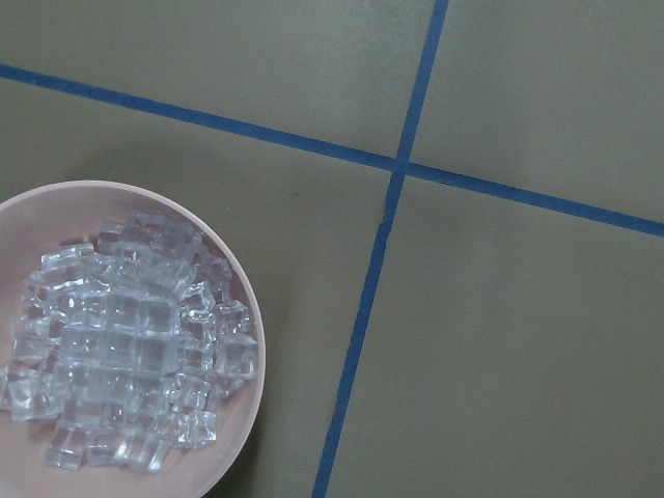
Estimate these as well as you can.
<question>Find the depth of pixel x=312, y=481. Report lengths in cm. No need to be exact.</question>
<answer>36 centimetres.</answer>
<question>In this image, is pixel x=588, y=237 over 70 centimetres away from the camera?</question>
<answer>No.</answer>
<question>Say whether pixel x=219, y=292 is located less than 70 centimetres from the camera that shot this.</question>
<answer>Yes.</answer>
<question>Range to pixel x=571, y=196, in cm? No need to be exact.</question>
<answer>36 centimetres.</answer>
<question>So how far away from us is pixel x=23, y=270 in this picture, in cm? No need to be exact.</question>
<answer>32 centimetres.</answer>
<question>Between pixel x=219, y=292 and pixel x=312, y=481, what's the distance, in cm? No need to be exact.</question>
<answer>17 centimetres.</answer>
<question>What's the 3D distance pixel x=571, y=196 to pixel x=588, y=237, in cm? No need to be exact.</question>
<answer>3 centimetres.</answer>
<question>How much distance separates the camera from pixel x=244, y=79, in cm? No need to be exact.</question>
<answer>37 centimetres.</answer>
